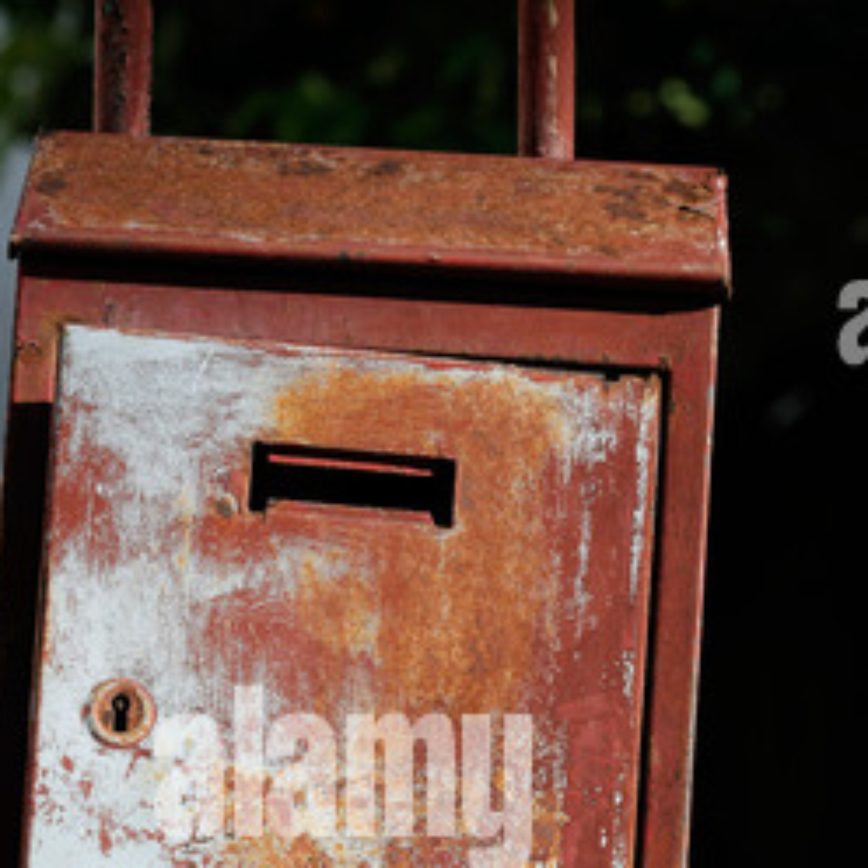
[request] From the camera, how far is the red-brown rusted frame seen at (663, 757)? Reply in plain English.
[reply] Roughly 1048 millimetres.
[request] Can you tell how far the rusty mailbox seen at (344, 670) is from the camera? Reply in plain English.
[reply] Roughly 1028 millimetres from the viewpoint.
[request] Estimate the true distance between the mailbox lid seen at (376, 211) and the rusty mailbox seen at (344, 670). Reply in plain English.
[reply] 153 millimetres
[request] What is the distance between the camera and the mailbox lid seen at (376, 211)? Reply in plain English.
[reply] It's 1058 millimetres away.
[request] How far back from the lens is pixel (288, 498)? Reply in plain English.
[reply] The camera is 1036 millimetres from pixel (288, 498).
